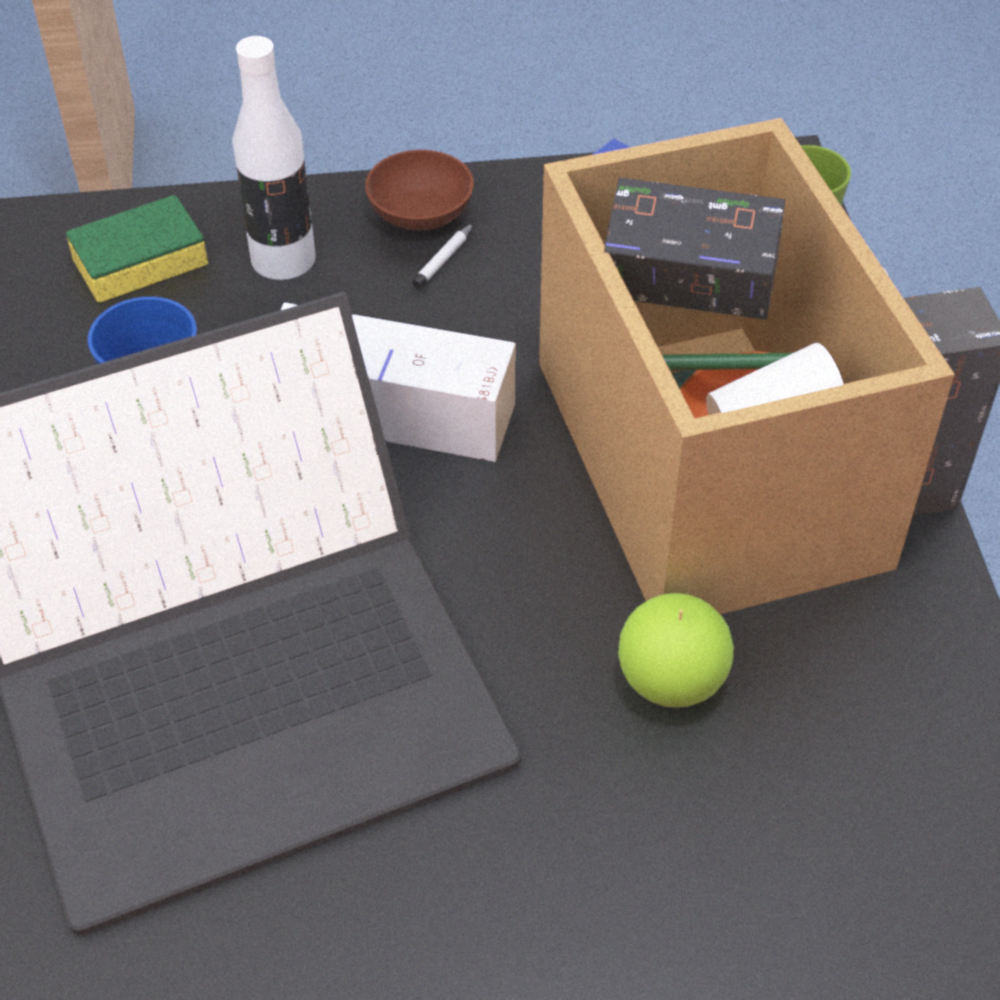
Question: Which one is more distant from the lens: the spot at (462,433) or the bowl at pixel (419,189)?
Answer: Comparing the spot at (462,433) with the bowl at pixel (419,189), the object at greater depth is the bowl at pixel (419,189).

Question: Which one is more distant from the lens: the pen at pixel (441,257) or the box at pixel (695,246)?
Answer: Comparing the pen at pixel (441,257) with the box at pixel (695,246), the object at greater depth is the pen.

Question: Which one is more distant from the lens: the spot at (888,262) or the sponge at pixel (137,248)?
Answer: Comparing the spot at (888,262) with the sponge at pixel (137,248), the object at greater depth is the spot at (888,262).

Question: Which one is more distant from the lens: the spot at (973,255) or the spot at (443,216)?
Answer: Comparing the spot at (973,255) with the spot at (443,216), the object at greater depth is the spot at (973,255).

